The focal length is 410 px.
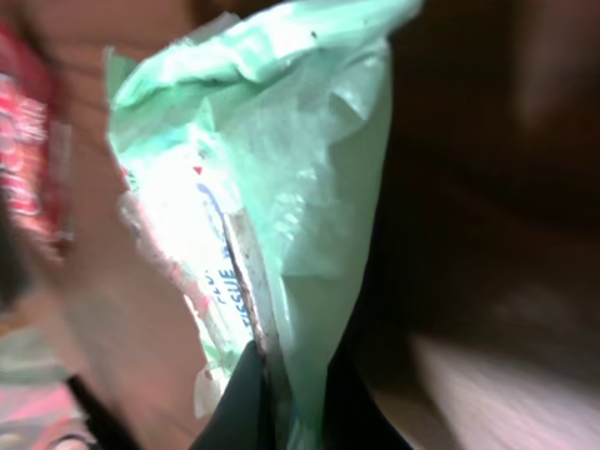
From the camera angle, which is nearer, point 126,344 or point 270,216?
point 270,216

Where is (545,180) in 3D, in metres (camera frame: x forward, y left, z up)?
(0.061, -0.037, 0.007)

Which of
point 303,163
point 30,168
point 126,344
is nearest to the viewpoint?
point 303,163

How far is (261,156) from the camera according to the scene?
64 millimetres

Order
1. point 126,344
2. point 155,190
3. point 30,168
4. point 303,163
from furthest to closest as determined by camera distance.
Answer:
point 126,344
point 30,168
point 155,190
point 303,163

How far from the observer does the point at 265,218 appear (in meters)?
0.066

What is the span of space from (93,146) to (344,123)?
6.26 inches

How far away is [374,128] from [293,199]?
1.7 cm

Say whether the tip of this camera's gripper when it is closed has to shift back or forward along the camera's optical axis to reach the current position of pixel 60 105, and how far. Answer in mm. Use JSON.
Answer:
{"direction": "forward", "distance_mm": 93}

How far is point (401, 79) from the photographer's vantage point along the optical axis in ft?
0.230

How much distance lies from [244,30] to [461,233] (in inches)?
2.07

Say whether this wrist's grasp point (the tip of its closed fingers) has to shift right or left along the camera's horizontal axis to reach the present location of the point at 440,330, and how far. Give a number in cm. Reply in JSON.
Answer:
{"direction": "right", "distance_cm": 3.3}

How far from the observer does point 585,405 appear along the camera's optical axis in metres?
0.072

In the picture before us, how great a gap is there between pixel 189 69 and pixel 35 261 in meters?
0.460

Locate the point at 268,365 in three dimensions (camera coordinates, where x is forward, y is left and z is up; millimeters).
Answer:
(72, 6, -25)

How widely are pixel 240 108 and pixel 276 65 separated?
1.0cm

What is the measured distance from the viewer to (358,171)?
0.214 ft

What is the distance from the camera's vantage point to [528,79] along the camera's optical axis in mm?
58

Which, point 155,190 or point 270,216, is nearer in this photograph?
point 270,216

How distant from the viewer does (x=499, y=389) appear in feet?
0.272

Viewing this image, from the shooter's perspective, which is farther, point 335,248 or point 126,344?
point 126,344

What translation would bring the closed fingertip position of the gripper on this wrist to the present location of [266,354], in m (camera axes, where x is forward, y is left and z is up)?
(-0.023, 0.002, 0.011)

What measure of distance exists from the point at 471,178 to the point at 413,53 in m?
0.023

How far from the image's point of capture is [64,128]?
0.658 feet

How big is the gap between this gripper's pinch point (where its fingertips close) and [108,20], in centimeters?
12.3

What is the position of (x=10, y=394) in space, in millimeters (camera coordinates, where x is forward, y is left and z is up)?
(906, 670, -392)

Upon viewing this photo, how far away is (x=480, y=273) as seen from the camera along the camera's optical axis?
0.246 ft
